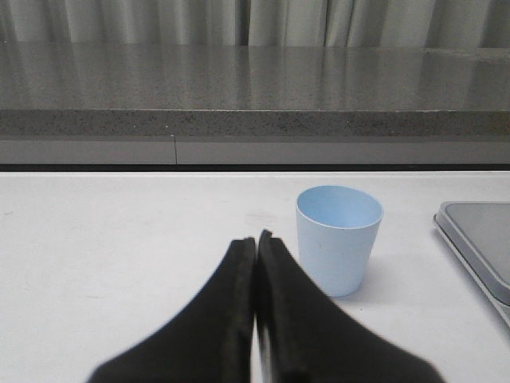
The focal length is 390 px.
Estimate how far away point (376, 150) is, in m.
0.591
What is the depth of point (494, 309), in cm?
34.6
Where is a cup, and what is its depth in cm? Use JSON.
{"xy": [338, 237], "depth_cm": 31.8}
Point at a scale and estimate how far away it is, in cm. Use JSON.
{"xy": [478, 240], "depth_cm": 37.7}
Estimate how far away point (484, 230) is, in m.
0.392
